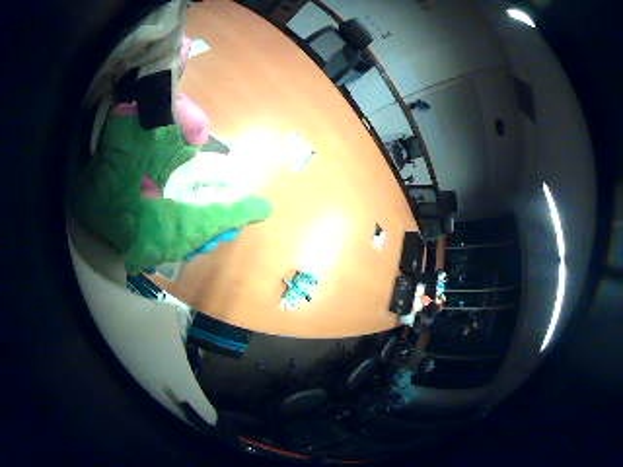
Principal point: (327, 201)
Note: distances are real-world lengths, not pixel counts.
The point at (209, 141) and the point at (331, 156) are 60 centimetres apart.
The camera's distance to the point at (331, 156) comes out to 79 centimetres.
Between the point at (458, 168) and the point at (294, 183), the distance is 342 centimetres.
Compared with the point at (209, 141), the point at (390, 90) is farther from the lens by 166 centimetres.
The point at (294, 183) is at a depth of 60 centimetres.
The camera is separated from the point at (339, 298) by 67 centimetres.
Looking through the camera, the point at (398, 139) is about 256 centimetres away.
